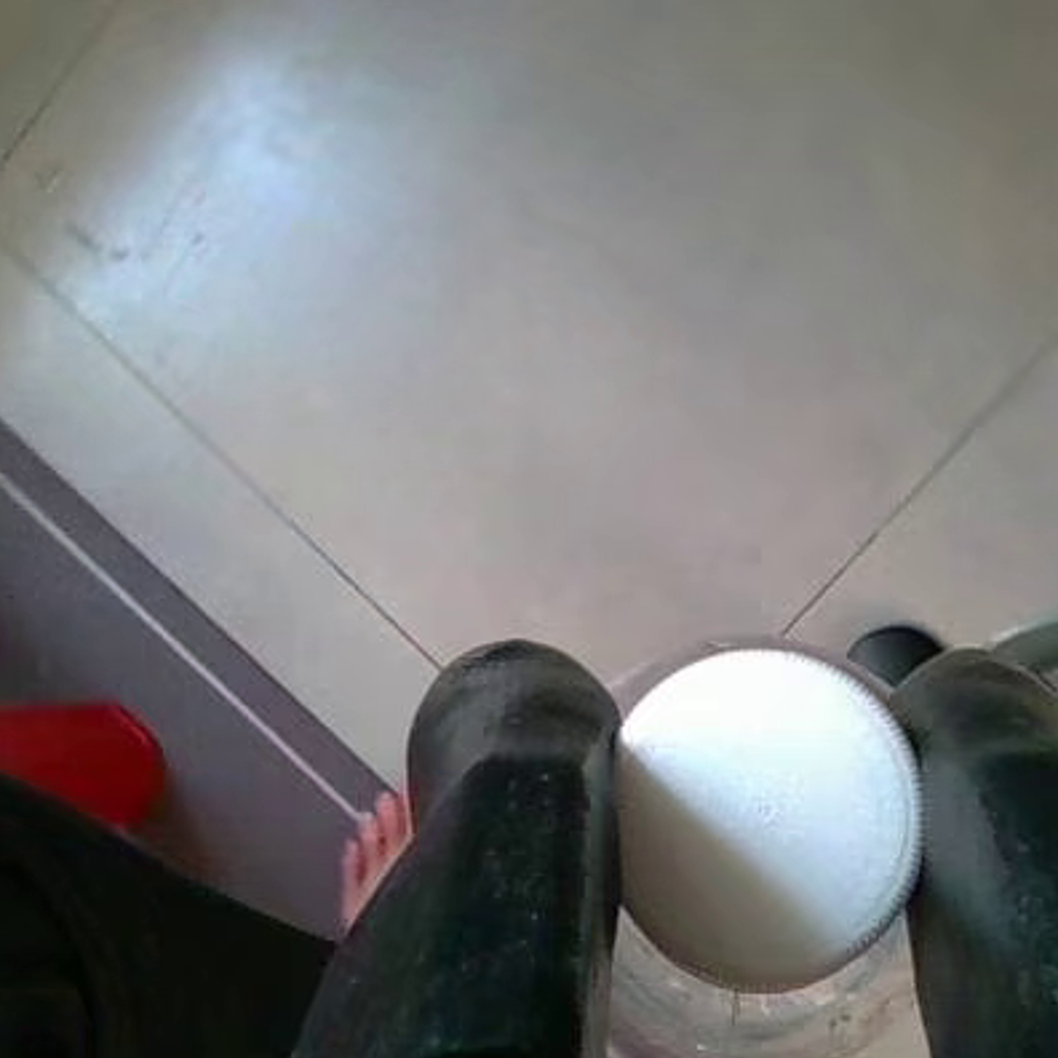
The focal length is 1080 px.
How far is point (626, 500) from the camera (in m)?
0.622
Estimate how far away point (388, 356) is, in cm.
65.3
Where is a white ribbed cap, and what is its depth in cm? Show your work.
Pixel: (768, 781)
Edge pixels: (768, 650), (768, 989)
Size in pixels = 989 - 650 = 339 px
True size ≈ 2.7 cm
Distance from the camera = focal length * true size / size in pixels = 1080 * 2.7 / 339 = 8.6 cm
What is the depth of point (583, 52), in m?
0.621
